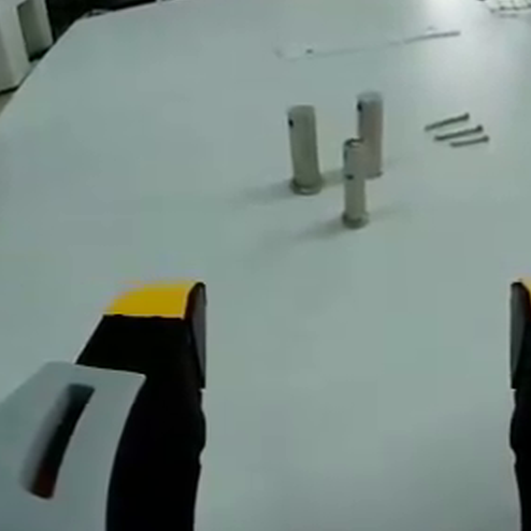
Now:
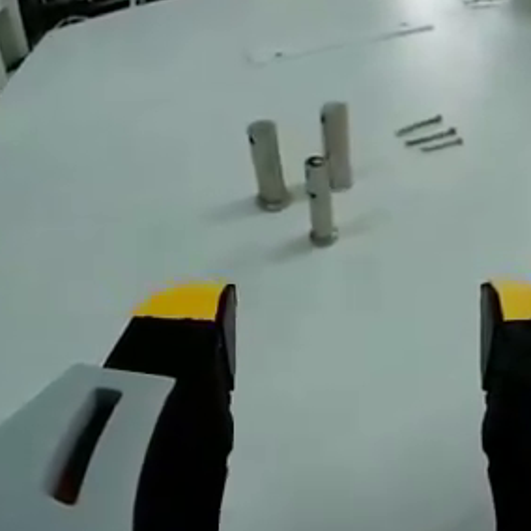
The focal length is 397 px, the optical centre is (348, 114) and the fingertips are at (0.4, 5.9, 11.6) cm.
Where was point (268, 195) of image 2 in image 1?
[302, 179]
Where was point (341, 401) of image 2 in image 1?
[365, 383]
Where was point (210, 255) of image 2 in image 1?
[240, 236]
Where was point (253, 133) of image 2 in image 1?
[292, 116]
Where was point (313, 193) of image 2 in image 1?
[350, 175]
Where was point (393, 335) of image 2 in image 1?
[420, 320]
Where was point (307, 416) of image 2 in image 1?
[330, 398]
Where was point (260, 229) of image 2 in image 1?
[292, 211]
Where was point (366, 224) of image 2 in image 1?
[395, 211]
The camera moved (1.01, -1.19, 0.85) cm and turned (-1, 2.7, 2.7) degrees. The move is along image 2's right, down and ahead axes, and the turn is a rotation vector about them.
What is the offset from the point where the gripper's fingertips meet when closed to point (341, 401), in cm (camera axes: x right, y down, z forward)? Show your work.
In image 1: (365, 383)
Lens distortion: too large to triangulate
Depth by eye ≈ 15.5 cm
Right of the camera ≈ -0.4 cm
Down from the camera ≈ 13.8 cm
From the fingertips = (right, down, depth) - fingertips = (-0.4, 13.8, 15.5) - (0.4, 5.9, 11.6) = (-0.8, 7.9, 3.9) cm
Would the fingertips close on that exact spot? no
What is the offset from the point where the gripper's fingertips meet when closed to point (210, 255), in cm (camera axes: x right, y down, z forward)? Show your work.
In image 1: (240, 236)
Lens distortion: too large to triangulate
Depth by eye ≈ 23.9 cm
Right of the camera ≈ -9.1 cm
Down from the camera ≈ 9.3 cm
From the fingertips = (right, down, depth) - fingertips = (-9.1, 9.3, 23.9) - (0.4, 5.9, 11.6) = (-9.5, 3.4, 12.3) cm
Would the fingertips close on that exact spot? no
